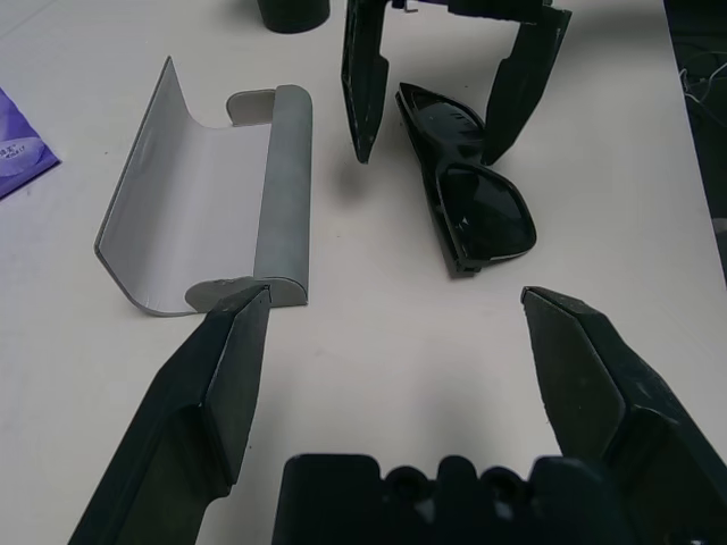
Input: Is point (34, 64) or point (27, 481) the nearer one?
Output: point (27, 481)
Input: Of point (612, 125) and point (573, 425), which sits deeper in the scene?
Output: point (612, 125)
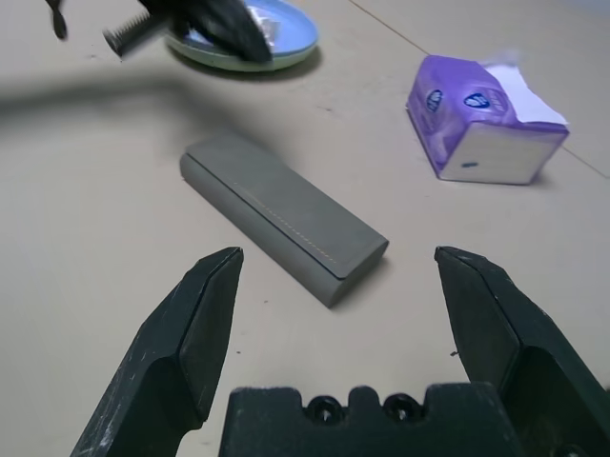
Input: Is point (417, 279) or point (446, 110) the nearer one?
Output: point (417, 279)
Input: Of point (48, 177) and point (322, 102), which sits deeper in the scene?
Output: point (322, 102)
